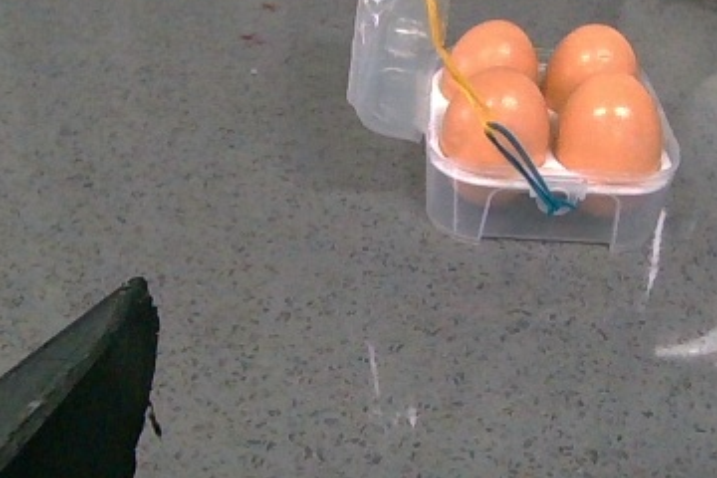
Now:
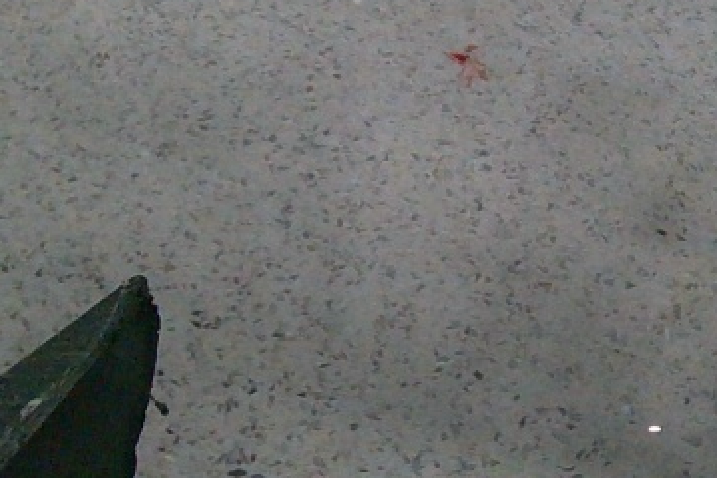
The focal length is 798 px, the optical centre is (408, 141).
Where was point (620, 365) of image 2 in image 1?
[318, 138]
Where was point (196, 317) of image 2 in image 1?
[65, 131]
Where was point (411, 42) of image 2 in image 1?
[218, 33]
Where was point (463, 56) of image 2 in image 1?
[248, 37]
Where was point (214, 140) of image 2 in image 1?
[88, 70]
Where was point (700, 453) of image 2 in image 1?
[357, 165]
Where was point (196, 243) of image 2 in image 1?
[70, 106]
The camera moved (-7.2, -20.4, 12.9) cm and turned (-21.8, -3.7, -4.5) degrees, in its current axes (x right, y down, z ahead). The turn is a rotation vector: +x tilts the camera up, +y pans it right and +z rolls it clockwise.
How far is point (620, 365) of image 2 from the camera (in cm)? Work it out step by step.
Match in image 1: (318, 138)
Lens distortion: small
Corrected for the turn = (318, 138) rotated by (21.8, 3.7, 4.5) degrees = (379, -186)
Parallax in y = -186 − 365 = -551 px
Pixels from centre = -186 − 141 = -327 px
Depth = (focal length × move down − pixels from centre × move ahead) ÷ parallax = (798 × (-20.4) − (-327) × 12.9) ÷ (-551) = (-16279.2 − (-4218.3)) ÷ (-551) = -12060.9 ÷ (-551) = 21.9 cm
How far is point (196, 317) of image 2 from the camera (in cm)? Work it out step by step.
Match in image 1: (65, 131)
Lens distortion: small
Corrected for the turn = (65, 131) rotated by (21.8, 3.7, 4.5) degrees = (112, -213)
Parallax in y = -213 − 317 = -530 px
Pixels from centre = -213 − 141 = -354 px
Depth = (focal length × move down − pixels from centre × move ahead) ÷ parallax = (798 × (-20.4) − (-354) × 12.9) ÷ (-530) = (-16279.2 − (-4566.6)) ÷ (-530) = -11712.6 ÷ (-530) = 22.1 cm
